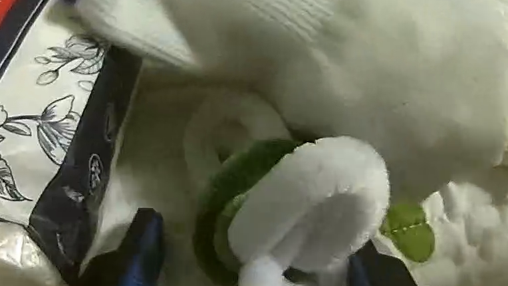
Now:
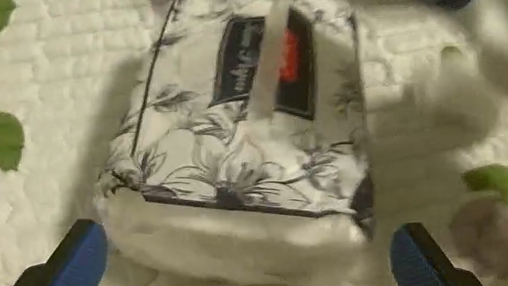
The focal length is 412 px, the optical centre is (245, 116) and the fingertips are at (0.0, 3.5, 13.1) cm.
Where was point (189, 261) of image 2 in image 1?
out of view
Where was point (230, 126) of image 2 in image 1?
out of view
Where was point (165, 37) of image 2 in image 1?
out of view
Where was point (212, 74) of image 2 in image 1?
out of view
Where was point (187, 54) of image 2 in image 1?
out of view
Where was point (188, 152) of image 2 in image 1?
out of view
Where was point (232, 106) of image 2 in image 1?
out of view
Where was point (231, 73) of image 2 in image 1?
out of view
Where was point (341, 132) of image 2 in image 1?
[35, 101]
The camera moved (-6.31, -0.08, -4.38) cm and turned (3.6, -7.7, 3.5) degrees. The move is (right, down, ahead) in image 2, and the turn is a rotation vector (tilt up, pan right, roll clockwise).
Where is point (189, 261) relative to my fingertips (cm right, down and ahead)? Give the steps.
In image 1: out of view, so can't triangulate
Depth by eye ~ 12.6 cm
Right of the camera ~ -1.8 cm
Down from the camera ~ 4.7 cm
Offset = (right, down, depth) - fingertips = (-1.8, 4.7, 12.6) - (0.0, 3.5, 13.1) = (-1.8, 1.2, -0.5) cm
Between the fingers? maybe
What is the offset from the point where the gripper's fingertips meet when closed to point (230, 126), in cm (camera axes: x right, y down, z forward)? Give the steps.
In image 1: out of view, so can't triangulate
Depth by eye ~ 12.2 cm
Right of the camera = (x - centre x) * depth / focal length = (230 - 245) * 12.2 / 412 = -0.4 cm
Down from the camera = (y - centre y) * depth / focal length = (126 - 116) * 12.2 / 412 = 0.3 cm
Offset = (right, down, depth) - fingertips = (-0.4, 0.3, 12.2) - (0.0, 3.5, 13.1) = (-0.4, -3.2, -0.9) cm
Between the fingers? no
